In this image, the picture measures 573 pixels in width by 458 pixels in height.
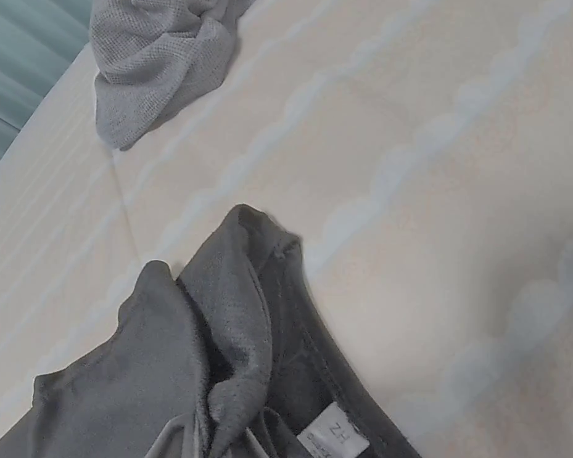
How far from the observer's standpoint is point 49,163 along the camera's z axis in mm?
409

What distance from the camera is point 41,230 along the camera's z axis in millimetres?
314

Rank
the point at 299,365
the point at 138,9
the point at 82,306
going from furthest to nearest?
the point at 138,9 > the point at 82,306 > the point at 299,365

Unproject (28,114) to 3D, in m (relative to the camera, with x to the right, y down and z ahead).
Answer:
(-1.153, -0.572, 1.124)

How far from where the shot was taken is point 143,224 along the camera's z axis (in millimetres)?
213

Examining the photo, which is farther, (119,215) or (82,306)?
(119,215)

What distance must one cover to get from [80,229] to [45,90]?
1.364m

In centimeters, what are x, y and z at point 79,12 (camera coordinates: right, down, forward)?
(-78.1, -92.7, 99.1)

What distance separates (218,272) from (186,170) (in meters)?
0.111

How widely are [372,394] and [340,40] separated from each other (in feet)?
0.666

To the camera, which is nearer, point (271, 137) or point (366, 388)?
point (366, 388)

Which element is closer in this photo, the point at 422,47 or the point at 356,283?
the point at 356,283

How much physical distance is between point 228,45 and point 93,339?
255 millimetres

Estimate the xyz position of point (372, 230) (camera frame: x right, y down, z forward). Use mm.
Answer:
(36, 1, 136)

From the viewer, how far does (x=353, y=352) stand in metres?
0.118

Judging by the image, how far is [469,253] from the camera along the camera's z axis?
114 mm

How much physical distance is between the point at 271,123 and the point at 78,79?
0.658 meters

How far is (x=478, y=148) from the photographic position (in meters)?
0.129

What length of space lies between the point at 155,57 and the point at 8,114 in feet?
4.847

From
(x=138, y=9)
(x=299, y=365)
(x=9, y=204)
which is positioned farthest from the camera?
(x=9, y=204)

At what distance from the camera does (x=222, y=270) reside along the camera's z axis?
130 mm

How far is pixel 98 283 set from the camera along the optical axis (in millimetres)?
208

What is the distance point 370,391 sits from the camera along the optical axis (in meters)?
0.108
